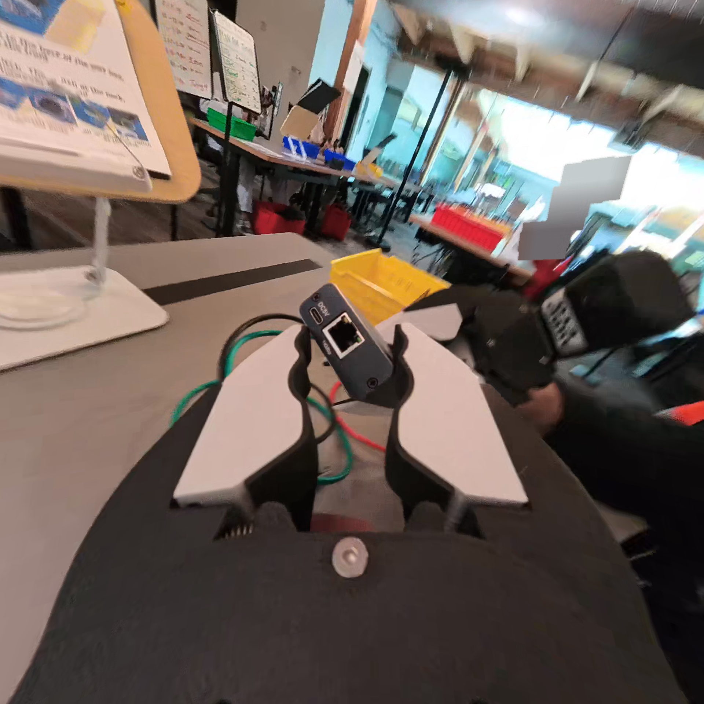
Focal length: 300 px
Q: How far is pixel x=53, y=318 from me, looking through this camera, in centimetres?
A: 32.9 cm
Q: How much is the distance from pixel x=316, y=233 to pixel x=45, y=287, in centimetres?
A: 343.2 cm
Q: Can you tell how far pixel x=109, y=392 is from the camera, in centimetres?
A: 29.4 cm
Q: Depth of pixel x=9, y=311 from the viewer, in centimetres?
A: 31.3 cm
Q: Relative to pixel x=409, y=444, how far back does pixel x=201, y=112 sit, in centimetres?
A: 231.9 cm
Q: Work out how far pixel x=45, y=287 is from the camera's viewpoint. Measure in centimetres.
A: 36.6 cm
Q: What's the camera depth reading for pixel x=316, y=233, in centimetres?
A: 352.7 cm
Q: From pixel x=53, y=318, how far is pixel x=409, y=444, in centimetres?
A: 43.5 cm
